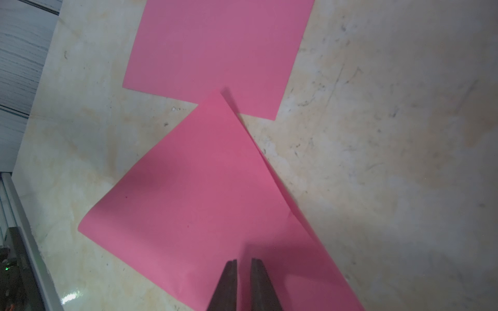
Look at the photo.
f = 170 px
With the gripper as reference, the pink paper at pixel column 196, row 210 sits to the left.
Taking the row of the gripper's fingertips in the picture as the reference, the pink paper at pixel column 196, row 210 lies above it.
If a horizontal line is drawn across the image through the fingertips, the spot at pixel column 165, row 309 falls below it.
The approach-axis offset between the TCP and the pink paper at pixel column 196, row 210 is 1 in.
